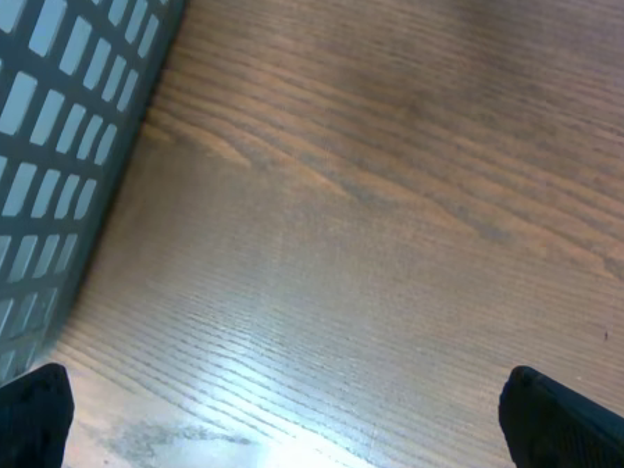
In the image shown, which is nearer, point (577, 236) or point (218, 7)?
point (577, 236)

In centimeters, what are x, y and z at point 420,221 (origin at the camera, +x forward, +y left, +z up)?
(31.2, -7.3, 0.8)

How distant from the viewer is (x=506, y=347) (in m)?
0.305

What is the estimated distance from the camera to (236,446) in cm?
31.4

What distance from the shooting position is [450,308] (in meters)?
0.309

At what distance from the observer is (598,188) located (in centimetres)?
30.5

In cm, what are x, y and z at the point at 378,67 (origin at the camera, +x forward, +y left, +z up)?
(31.8, -4.6, 11.7)

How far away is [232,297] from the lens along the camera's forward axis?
31.9cm

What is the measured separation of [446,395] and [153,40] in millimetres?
304

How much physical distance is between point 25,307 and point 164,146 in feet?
0.472

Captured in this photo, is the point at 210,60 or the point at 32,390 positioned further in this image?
the point at 210,60

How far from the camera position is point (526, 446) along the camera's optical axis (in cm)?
9.0

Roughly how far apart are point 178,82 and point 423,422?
296 millimetres

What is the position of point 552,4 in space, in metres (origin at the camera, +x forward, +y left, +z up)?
(0.312, -0.161, 0.154)

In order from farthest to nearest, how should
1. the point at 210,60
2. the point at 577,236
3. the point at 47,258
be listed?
the point at 210,60 > the point at 577,236 > the point at 47,258

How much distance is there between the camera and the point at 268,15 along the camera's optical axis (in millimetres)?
325

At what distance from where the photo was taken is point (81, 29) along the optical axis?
0.675 feet

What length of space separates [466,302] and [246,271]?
0.494ft

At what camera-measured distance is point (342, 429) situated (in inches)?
12.21

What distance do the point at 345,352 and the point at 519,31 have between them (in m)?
0.248

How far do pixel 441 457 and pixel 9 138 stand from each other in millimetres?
312

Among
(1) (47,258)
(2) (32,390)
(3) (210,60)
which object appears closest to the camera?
(2) (32,390)

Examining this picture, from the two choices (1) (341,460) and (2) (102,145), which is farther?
(1) (341,460)
